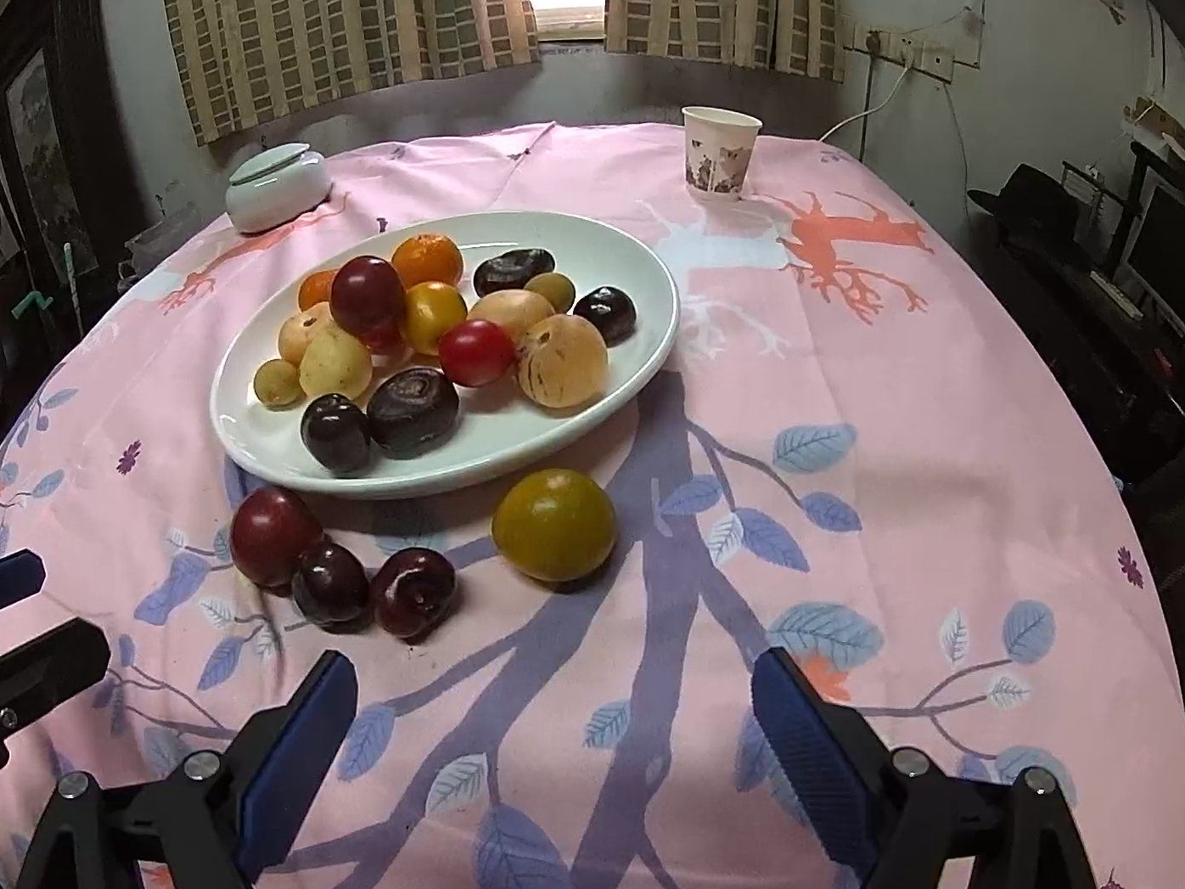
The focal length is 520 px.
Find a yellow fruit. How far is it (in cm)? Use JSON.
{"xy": [557, 522], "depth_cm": 17.0}
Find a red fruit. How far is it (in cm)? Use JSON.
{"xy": [274, 526], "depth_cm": 17.7}
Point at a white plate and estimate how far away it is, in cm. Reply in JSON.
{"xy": [632, 269], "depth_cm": 27.6}
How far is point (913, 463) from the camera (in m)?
0.20
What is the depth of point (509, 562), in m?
0.18
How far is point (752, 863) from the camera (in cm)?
12.2
